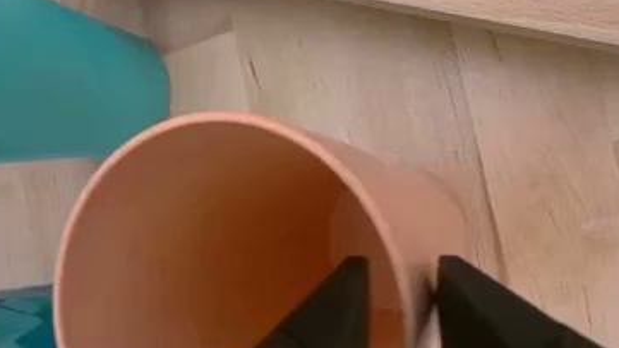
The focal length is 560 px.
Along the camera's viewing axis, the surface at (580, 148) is 20 cm out.
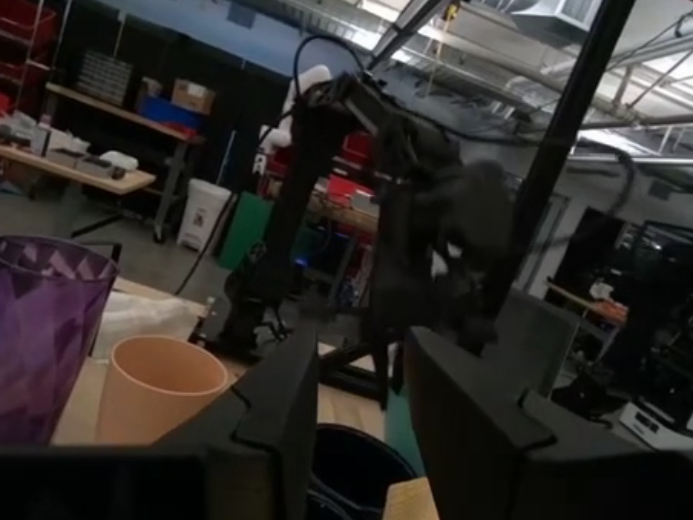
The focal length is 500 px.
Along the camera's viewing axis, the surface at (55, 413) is 38 cm out.
